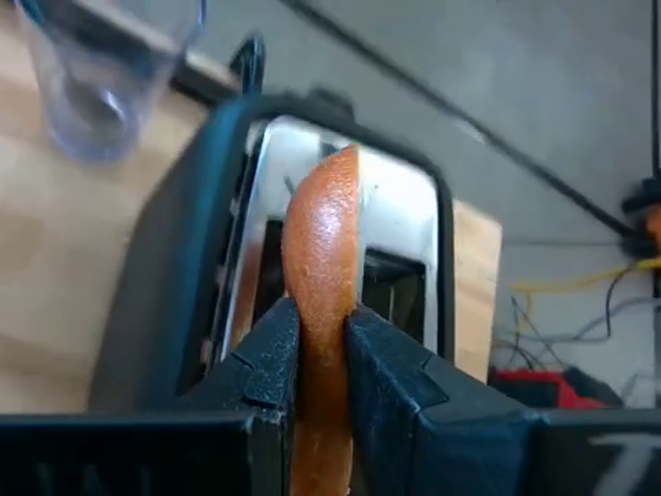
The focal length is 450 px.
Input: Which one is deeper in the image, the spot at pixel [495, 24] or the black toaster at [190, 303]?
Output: The spot at pixel [495, 24] is further.
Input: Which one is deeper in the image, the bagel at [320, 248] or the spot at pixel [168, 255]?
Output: The spot at pixel [168, 255] is further.
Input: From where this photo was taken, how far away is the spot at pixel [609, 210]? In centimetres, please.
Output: Looks like 221.3 cm.
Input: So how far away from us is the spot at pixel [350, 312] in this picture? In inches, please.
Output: Estimated at 3.9 in.
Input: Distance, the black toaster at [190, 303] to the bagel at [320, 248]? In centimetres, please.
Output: Just about 7.4 cm.
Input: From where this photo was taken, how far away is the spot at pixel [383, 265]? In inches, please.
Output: The camera is 7.9 in from the spot at pixel [383, 265].
